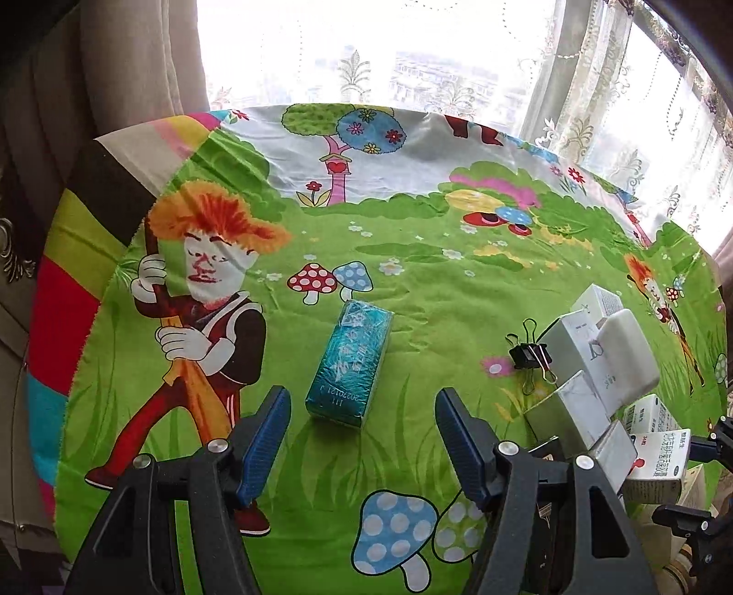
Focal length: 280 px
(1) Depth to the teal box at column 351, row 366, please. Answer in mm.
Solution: 146
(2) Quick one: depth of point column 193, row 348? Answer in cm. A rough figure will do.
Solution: 17
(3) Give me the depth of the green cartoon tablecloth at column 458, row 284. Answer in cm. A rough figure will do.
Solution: 22
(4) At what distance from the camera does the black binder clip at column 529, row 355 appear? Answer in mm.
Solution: 166
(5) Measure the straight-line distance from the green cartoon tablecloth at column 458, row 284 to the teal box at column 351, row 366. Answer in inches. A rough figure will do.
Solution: 5
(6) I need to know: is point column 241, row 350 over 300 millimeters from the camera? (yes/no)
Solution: no
